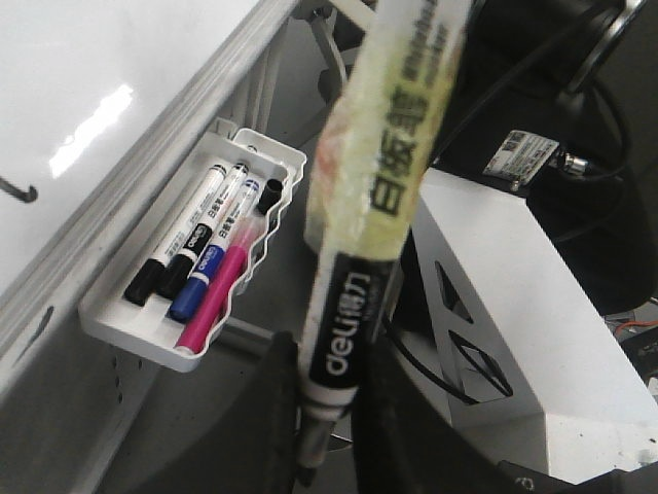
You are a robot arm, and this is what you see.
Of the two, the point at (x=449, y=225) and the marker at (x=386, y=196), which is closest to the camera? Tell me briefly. The marker at (x=386, y=196) is the nearer one.
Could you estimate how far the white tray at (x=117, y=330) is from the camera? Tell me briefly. Around 33.6 cm.
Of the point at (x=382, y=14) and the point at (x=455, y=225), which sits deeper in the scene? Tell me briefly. It would be the point at (x=455, y=225).
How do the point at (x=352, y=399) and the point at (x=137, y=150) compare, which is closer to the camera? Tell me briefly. Looks like the point at (x=352, y=399).
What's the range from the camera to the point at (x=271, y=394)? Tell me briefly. Roughly 8.5 cm.
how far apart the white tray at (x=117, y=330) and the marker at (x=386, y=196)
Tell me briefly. They're about 28.4 cm apart.
